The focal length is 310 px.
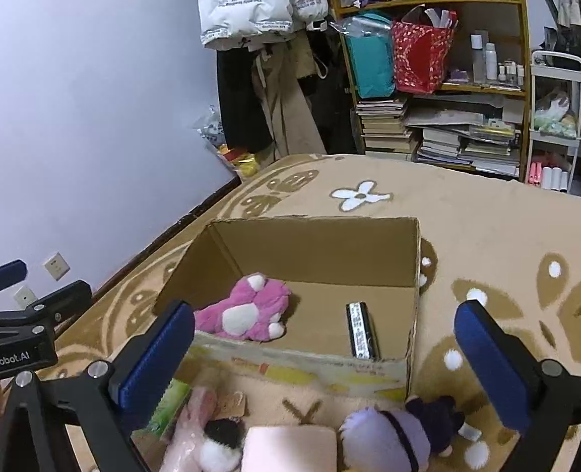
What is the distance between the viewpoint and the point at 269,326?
1.122 ft

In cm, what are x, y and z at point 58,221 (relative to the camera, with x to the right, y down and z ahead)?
(-91.5, -3.5, 97.0)

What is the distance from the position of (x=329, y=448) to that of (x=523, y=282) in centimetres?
28.7

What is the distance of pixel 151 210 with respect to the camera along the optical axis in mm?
1271

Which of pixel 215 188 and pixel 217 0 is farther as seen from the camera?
pixel 215 188

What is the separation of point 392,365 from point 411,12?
103.8 centimetres

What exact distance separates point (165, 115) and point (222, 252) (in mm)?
1039

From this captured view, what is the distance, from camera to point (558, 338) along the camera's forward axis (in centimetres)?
22.5

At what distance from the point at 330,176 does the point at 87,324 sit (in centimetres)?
55.9

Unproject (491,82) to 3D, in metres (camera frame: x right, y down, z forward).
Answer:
(0.694, -0.531, 0.822)

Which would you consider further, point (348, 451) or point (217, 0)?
point (217, 0)

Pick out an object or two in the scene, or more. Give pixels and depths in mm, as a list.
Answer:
- wooden shelf (484, 90): 812 mm
- purple plush doll (391, 435): 197 mm
- pink plush toy (245, 309): 335 mm
- pink block (291, 452): 206 mm
- black-and-white pompom (219, 445): 243 mm
- small dark box (363, 329): 273 mm

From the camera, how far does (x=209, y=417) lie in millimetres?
270

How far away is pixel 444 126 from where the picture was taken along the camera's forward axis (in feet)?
3.34

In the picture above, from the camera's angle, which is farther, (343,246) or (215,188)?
(215,188)

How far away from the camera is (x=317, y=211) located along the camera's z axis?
52.4 cm

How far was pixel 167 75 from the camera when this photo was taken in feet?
3.66

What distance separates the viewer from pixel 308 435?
0.22 metres
